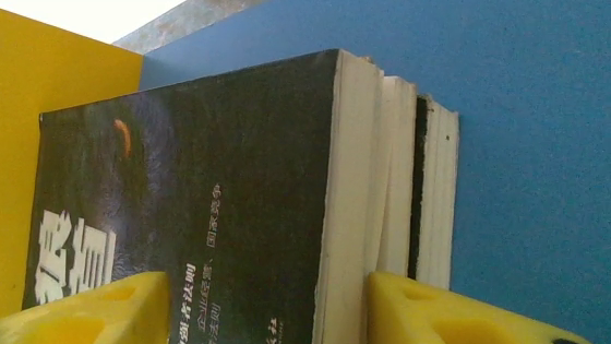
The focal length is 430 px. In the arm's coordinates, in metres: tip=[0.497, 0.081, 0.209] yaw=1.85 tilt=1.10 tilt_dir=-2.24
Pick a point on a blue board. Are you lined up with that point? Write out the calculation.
Blue board: at (535, 37)
Going straight down, the gripper lands at: (268, 292)
Error right in the picture ≈ 0.051 m
Error up in the picture ≈ 0.058 m
Picture right, in the arm's axes = (cos(yaw), sin(yaw)) = (cos(1.85), sin(1.85)) = (-0.276, 0.961)
Picture up, in the arm's axes = (-sin(yaw), cos(yaw)) = (-0.961, -0.276)
Move = error right × picture right + error up × picture up = 0.051 × (-0.276, 0.961) + 0.058 × (-0.961, -0.276) = (-0.070, 0.033) m
Target = tip + move = (0.497, 0.081) + (-0.070, 0.033) = (0.427, 0.114) m
Length of the move = √((-0.070)² + 0.033²) = 0.077 m
Lined up (within 0.02 m)? 0.077 ≥ 0.02, so no
